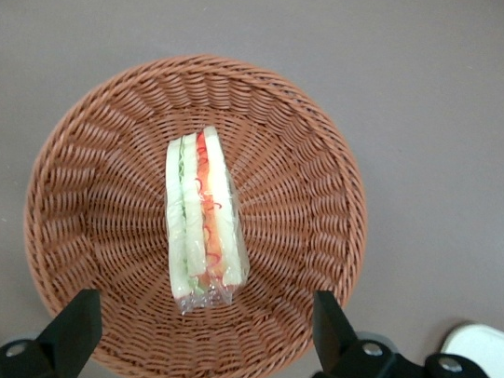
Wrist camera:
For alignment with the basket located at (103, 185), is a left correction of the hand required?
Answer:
Yes
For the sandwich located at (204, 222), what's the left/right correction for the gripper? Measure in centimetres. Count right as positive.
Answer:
-1.0
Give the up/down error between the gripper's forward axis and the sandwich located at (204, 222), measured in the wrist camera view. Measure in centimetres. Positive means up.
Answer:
0.8
